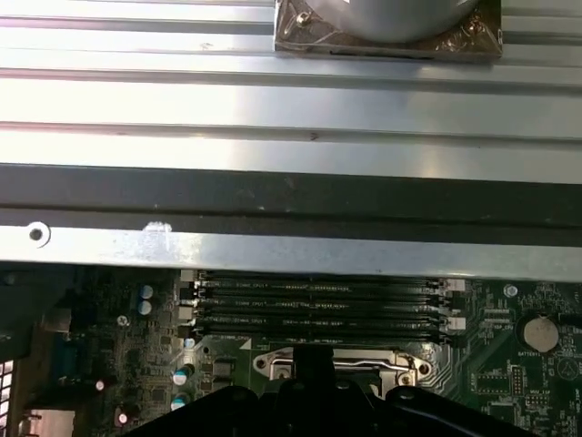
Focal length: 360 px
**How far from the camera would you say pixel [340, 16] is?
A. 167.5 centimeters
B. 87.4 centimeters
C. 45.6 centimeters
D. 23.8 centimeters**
D.

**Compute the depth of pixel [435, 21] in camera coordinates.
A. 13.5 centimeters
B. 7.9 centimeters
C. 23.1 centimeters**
C.

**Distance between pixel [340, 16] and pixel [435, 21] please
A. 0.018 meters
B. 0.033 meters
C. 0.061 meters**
C.

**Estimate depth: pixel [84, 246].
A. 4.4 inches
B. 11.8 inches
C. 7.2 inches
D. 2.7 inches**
D.

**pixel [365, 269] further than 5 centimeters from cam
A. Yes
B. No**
A.

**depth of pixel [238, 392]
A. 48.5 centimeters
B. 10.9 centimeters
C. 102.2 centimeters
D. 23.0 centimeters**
B.

